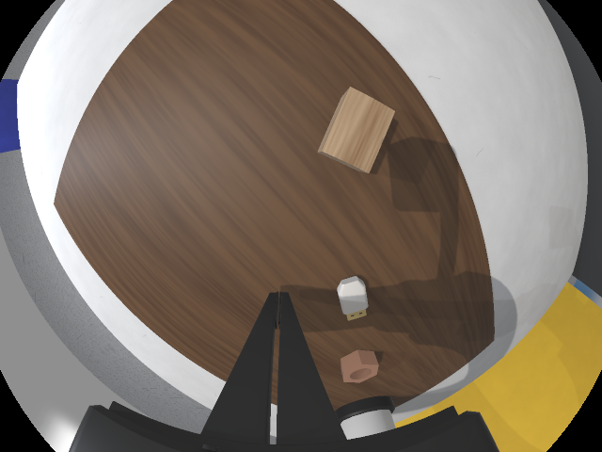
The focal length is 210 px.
closer to camera (the nut seen at 357,363 vs the block seen at 356,130):
the block
pixel 209,124 observed depth:
9.8 cm
the plug seen at 353,298 depth (from camera):
12.6 cm
pixel 325,248 z-depth:
12.4 cm
estimated depth of pixel 401,236:
12.3 cm
camera depth of pixel 136,296:
13.6 cm
pixel 117,355 distance to camera:
116.5 cm
pixel 378,61 camera distance:
8.8 cm
